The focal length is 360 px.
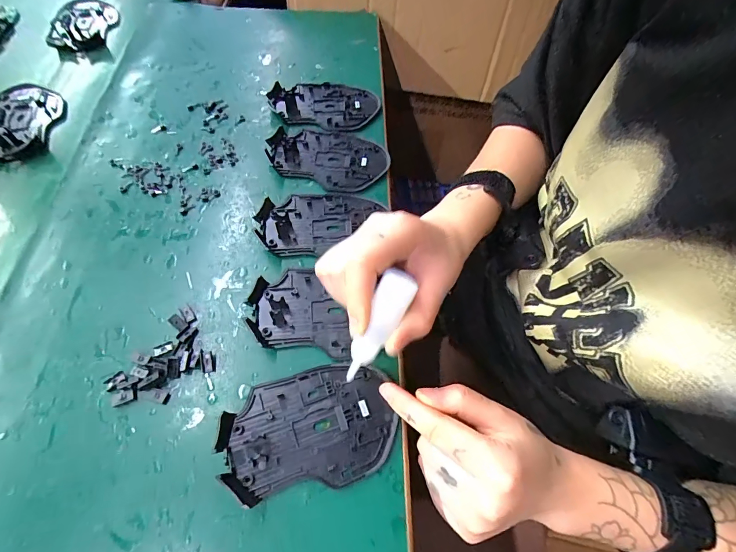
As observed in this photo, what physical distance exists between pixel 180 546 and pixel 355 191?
0.935 ft

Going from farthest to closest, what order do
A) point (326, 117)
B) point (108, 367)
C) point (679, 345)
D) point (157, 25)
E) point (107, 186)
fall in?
1. point (157, 25)
2. point (326, 117)
3. point (107, 186)
4. point (108, 367)
5. point (679, 345)

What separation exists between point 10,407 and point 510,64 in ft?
2.172

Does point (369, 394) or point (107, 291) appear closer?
point (369, 394)

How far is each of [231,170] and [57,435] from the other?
24.4 centimetres

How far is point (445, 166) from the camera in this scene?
2.572 ft

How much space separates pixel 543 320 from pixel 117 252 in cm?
34.6

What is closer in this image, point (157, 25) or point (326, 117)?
point (326, 117)

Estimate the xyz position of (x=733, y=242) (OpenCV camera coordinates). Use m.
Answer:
(0.179, -0.017, 0.179)

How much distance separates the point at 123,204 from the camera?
32.2cm

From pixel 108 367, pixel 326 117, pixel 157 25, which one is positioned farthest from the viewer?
pixel 157 25

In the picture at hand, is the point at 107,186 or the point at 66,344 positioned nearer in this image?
the point at 66,344

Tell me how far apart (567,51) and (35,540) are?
0.468m

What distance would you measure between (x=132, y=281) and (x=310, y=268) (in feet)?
0.459

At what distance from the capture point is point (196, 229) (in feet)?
1.027

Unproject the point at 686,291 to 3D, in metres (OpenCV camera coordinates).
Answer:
(0.180, 0.009, 0.206)

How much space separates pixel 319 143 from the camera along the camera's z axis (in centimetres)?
36.6

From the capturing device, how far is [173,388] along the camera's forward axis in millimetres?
248

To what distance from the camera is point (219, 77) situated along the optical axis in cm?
41.2

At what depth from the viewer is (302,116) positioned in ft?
1.262

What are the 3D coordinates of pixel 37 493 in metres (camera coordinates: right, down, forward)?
(-0.199, 0.131, 0.218)

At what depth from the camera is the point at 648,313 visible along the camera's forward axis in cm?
22.7

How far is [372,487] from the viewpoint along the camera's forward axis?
0.757 ft
